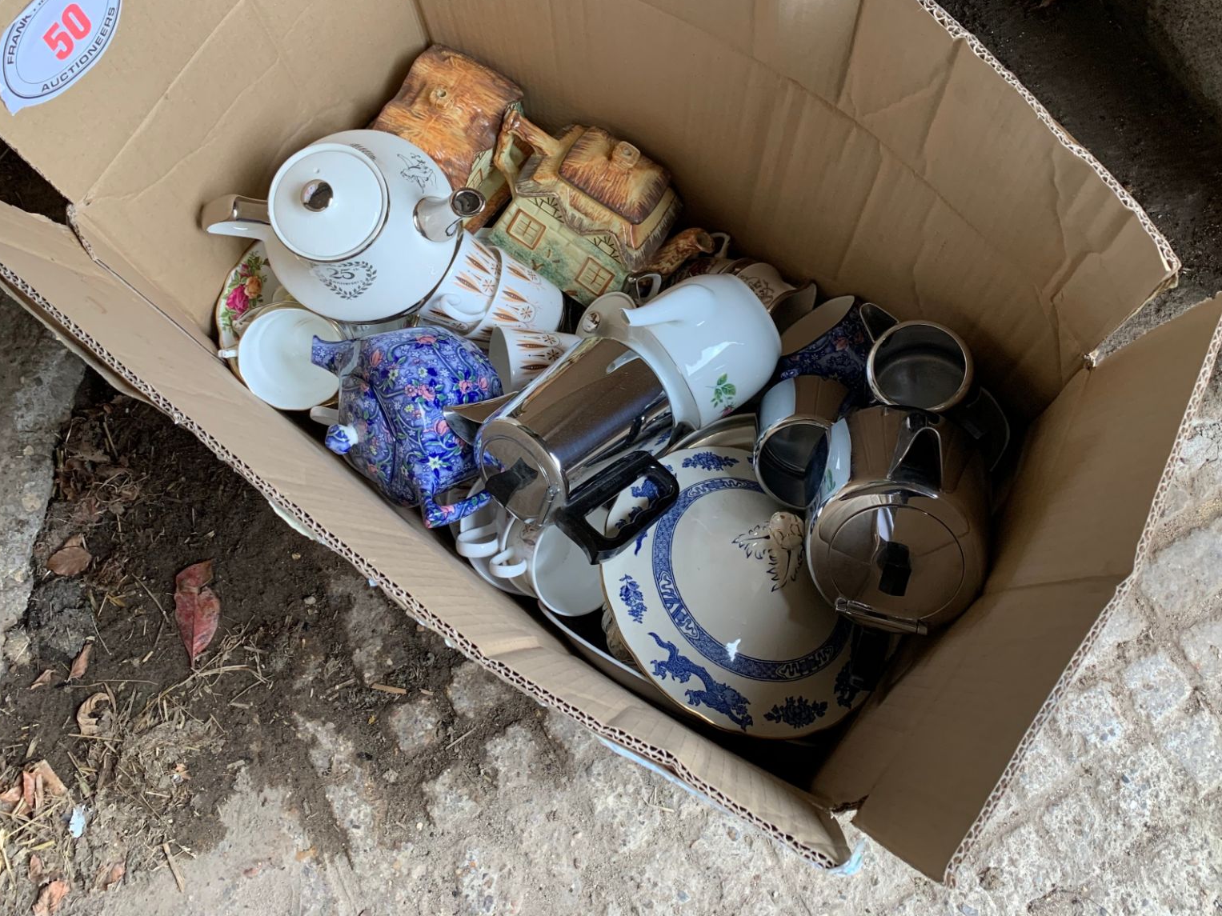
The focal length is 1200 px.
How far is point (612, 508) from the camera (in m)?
0.927
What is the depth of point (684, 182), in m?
1.132
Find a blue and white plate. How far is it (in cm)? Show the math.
Position in the image: (730, 605)
Edges: (662, 457), (800, 734)
Apparent size = √((800 − 662)² + (734 − 457)²) = 309 px
True size ≈ 23.5 cm
Depth = focal length × true size ÷ apparent size = 1200 × 23.5 ÷ 309 = 91.3 cm
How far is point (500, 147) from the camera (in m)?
1.115
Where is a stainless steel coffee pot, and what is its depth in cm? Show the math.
Position in the image: (899, 520)
Edges: (899, 630), (900, 408)
Apparent size = √((900 − 899)² + (630 − 408)²) = 222 px
True size ≈ 16.2 cm
Depth = focal length × true size ÷ apparent size = 1200 × 16.2 ÷ 222 = 87.6 cm
